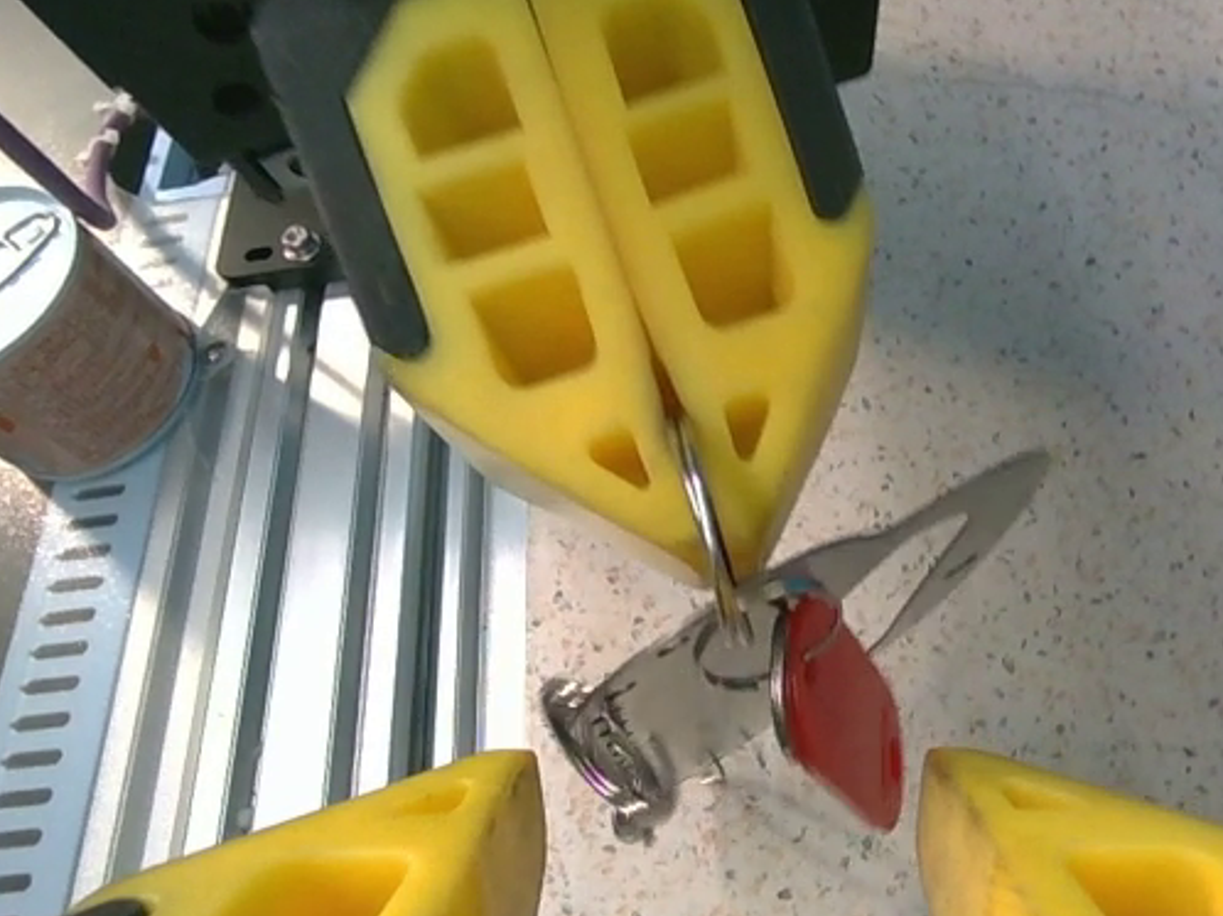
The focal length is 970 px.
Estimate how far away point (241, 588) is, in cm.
29.9
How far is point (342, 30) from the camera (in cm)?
9.4
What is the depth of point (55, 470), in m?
0.32
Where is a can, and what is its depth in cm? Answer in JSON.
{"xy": [50, 347], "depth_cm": 27.9}
